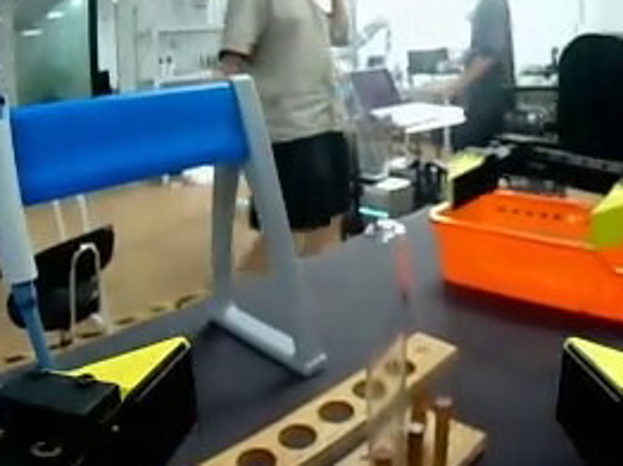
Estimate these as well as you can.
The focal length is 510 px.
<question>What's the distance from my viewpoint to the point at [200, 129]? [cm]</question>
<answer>~40.4 cm</answer>
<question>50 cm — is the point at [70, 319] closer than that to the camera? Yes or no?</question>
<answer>no</answer>
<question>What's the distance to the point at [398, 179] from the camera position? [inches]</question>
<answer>~117.6 in</answer>
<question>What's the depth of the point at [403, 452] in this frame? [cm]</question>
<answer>~31.8 cm</answer>
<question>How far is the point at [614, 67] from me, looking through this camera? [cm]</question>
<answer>~27.0 cm</answer>
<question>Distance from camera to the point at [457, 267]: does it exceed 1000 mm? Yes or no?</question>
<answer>no</answer>
